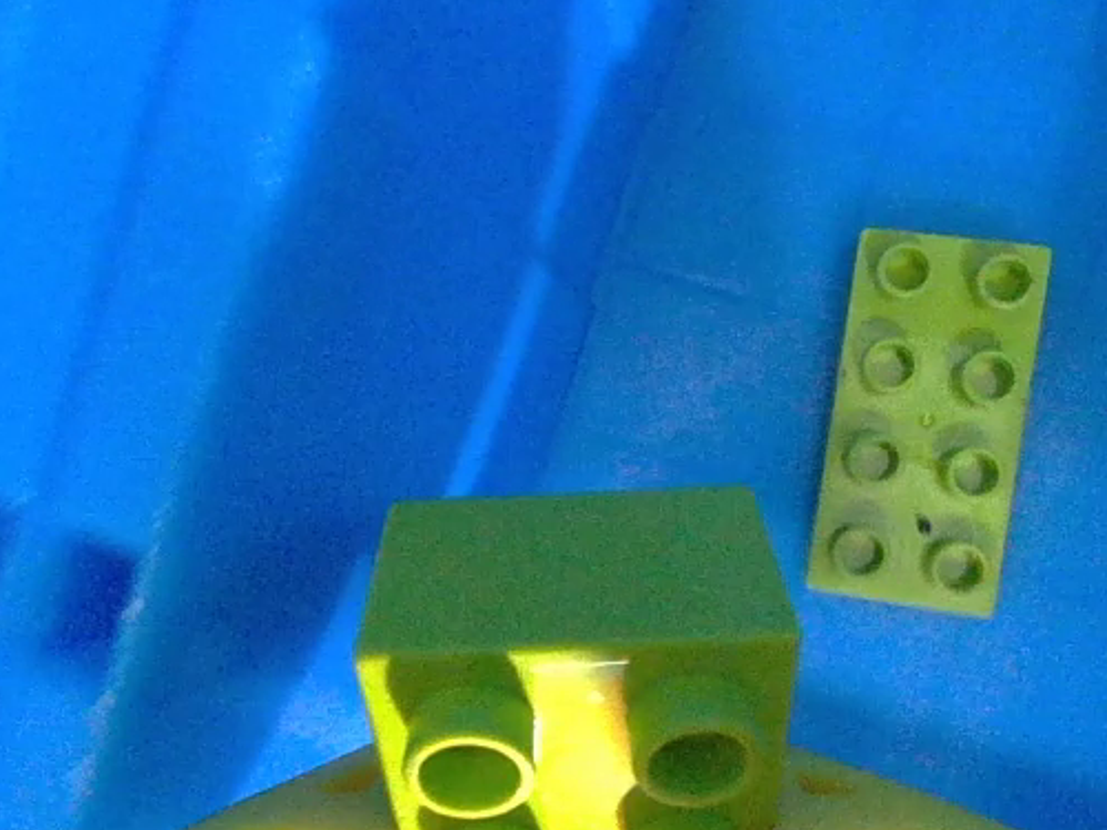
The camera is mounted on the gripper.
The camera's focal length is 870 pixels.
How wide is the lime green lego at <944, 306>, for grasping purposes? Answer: 1.2 inches
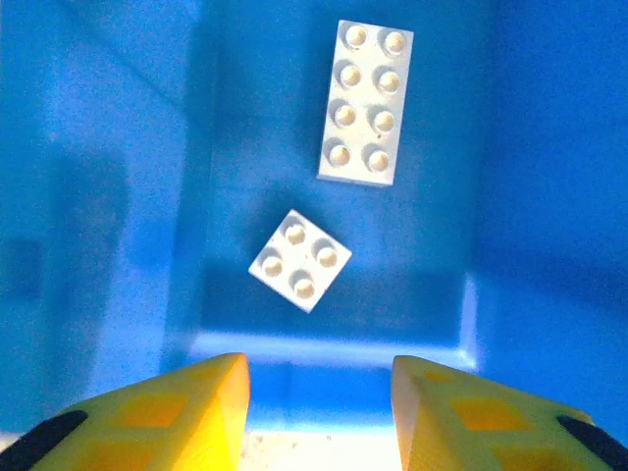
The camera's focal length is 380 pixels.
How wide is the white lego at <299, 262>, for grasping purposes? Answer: 1.2 inches
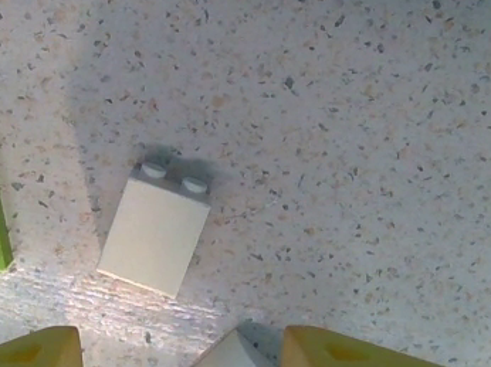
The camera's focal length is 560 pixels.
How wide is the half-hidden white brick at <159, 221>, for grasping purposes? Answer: 1.2 inches
